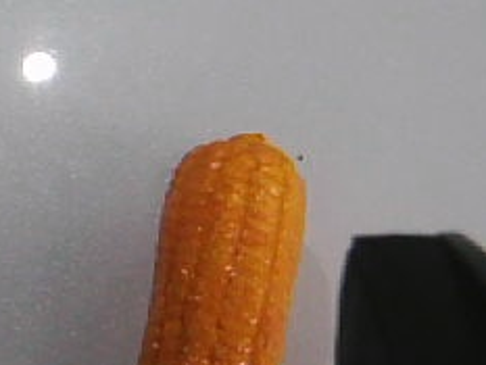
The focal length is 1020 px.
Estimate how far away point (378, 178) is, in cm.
35.8
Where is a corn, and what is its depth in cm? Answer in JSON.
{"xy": [232, 220], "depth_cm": 30.4}
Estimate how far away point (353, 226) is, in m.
0.35
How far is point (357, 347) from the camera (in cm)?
10.7
